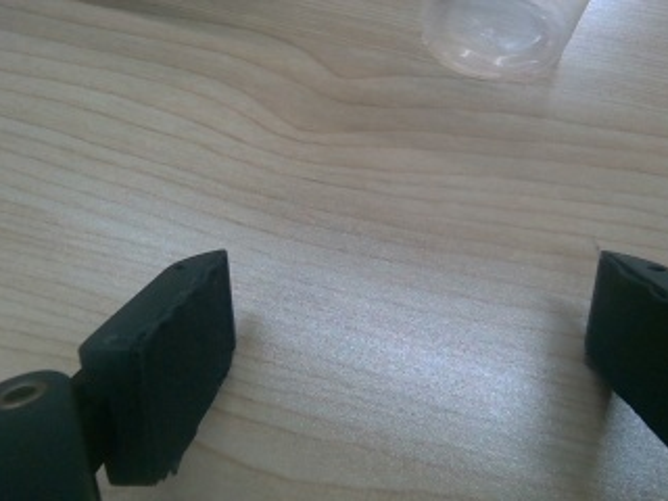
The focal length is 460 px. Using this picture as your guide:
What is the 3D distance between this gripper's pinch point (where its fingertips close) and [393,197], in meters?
0.02

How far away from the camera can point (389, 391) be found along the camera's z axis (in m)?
0.10

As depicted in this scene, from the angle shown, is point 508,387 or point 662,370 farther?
point 508,387

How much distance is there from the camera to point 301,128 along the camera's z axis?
0.14 metres

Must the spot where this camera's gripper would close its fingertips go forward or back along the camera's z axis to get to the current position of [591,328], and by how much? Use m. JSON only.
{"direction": "back", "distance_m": 0.018}

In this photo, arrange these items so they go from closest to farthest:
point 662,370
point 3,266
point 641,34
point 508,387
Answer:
point 662,370 → point 508,387 → point 3,266 → point 641,34

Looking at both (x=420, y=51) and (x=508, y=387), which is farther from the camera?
(x=420, y=51)

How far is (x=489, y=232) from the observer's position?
114 millimetres

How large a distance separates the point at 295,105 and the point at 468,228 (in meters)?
0.07

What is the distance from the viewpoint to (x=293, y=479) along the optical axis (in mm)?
91

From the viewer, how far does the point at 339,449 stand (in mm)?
93

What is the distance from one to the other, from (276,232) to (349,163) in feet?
0.10

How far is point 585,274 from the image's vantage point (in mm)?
106

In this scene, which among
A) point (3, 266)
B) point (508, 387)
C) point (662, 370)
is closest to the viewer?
point (662, 370)

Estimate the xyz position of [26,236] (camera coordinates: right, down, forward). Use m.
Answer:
(-0.079, -0.004, 0.124)

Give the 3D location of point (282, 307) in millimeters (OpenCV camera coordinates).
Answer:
(-12, 14, 109)

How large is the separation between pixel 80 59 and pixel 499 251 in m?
0.15

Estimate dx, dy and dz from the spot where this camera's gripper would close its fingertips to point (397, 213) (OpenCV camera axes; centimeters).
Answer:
(-0.1, -1.6, 0.7)

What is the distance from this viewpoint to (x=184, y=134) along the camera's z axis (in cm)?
13.7

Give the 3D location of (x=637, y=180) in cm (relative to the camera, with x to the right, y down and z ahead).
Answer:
(8.4, -1.9, 11.8)

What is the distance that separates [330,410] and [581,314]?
62 millimetres

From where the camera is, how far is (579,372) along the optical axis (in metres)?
0.10

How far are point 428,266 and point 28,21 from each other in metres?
0.17

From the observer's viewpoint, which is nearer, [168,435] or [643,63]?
[168,435]

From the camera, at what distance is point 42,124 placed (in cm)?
14.3

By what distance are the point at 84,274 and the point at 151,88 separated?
6.5 centimetres

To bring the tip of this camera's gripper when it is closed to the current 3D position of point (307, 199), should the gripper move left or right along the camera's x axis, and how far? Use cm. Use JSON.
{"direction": "left", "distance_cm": 2.5}
